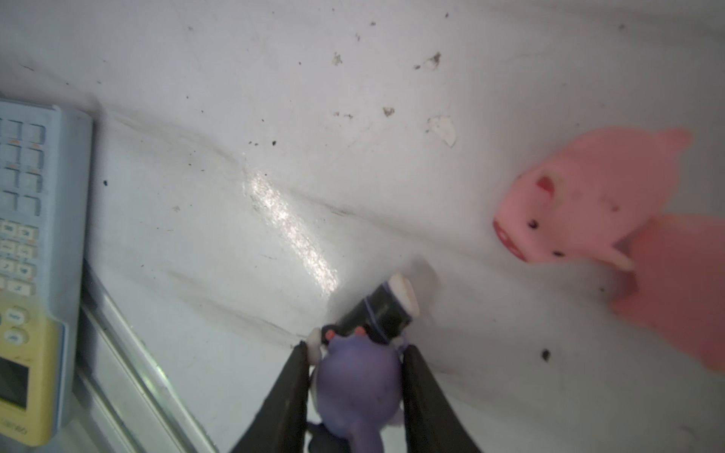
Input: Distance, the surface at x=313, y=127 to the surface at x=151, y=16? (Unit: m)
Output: 0.095 m
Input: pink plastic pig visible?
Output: yes
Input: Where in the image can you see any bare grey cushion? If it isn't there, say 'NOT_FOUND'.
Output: NOT_FOUND
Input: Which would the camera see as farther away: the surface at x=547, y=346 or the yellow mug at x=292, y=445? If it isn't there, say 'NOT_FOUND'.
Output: NOT_FOUND
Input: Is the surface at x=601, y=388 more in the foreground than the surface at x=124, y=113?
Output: yes
